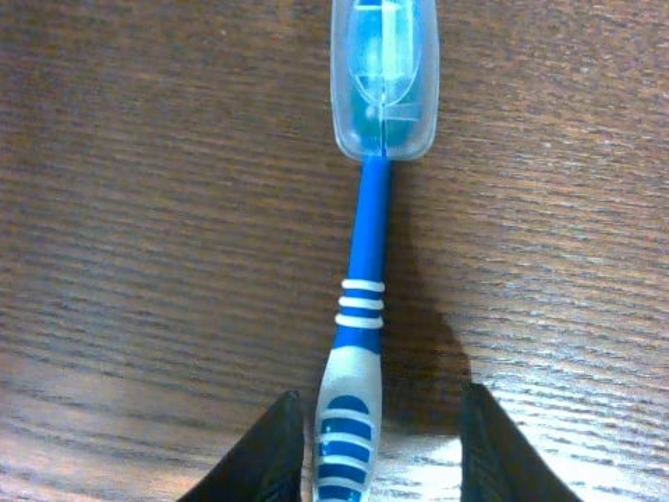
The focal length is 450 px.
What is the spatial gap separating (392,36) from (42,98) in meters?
0.077

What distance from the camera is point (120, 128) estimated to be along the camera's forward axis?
101mm

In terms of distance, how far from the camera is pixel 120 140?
0.331 feet

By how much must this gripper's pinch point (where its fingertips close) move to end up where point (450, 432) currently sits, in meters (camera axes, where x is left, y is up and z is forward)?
(-0.020, -0.006, 0.004)

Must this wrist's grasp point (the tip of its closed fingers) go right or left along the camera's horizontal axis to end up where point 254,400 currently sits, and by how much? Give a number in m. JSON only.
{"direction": "left", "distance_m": 0.024}

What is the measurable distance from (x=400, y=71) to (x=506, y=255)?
1.73 inches

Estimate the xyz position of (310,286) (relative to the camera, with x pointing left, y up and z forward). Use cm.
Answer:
(0.5, -0.8, 9.9)

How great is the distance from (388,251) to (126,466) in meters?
0.077

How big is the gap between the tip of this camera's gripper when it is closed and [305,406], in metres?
0.014

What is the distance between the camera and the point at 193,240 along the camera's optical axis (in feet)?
0.331

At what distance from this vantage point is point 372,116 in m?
0.086

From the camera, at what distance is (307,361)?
0.329ft

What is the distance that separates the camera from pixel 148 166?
0.101 metres

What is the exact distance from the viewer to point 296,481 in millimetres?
88

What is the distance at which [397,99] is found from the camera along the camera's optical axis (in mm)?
85

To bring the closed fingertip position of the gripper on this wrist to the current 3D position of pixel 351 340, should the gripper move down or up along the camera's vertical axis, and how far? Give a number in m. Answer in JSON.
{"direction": "up", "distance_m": 0.017}

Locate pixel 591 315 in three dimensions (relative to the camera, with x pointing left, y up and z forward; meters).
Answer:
(-0.056, -0.014, 0.094)

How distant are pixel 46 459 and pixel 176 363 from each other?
3.8cm

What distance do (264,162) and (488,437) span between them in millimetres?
69

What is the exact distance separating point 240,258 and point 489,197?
0.182 feet

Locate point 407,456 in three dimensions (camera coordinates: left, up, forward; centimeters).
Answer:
(-1.6, -4.6, 10.0)

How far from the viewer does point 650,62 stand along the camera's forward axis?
0.090m
